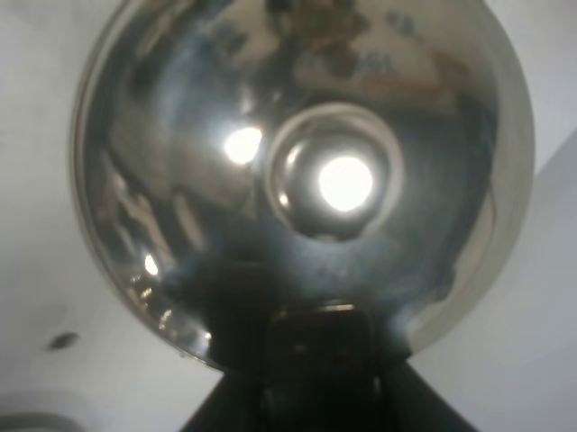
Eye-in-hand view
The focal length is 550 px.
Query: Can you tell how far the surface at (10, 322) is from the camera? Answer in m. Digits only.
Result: 0.221
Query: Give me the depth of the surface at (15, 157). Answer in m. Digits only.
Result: 0.181
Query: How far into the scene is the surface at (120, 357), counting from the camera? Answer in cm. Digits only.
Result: 27.0
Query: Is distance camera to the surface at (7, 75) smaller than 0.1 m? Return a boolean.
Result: False
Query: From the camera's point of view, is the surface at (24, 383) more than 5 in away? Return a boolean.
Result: True
